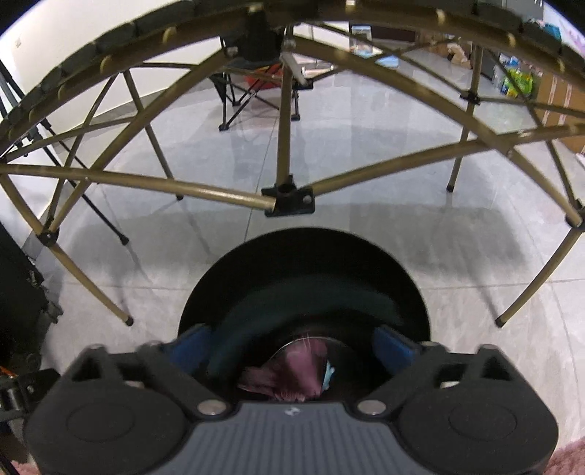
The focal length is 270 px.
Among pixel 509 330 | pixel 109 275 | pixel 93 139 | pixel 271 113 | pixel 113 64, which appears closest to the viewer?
pixel 113 64

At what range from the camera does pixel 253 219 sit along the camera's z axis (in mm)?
688

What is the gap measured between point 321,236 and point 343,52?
0.597 feet

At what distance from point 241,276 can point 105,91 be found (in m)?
0.513

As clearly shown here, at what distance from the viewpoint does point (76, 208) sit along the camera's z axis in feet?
2.924

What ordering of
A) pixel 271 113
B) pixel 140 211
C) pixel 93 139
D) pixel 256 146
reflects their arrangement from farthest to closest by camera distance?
pixel 93 139
pixel 271 113
pixel 256 146
pixel 140 211

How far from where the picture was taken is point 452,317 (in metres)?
0.473

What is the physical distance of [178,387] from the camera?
6.2cm

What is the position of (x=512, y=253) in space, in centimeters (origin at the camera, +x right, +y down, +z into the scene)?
(56.9, -2.9, 53.9)

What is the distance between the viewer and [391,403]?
0.187 feet

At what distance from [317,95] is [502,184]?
0.967m

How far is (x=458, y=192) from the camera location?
0.681 meters

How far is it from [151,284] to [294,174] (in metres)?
0.506

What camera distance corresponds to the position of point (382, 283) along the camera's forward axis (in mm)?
270

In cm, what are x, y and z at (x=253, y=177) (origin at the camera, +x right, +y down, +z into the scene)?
(-12.3, -26.4, 79.6)

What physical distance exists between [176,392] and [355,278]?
26.2 centimetres

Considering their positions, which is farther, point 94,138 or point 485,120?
point 94,138

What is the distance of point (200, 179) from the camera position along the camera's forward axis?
833mm

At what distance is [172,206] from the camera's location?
0.767 metres

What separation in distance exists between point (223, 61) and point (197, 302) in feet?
0.689

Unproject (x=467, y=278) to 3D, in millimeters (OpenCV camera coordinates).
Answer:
(386, 33, 517)

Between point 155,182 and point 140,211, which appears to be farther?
point 140,211

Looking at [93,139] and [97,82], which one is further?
[93,139]
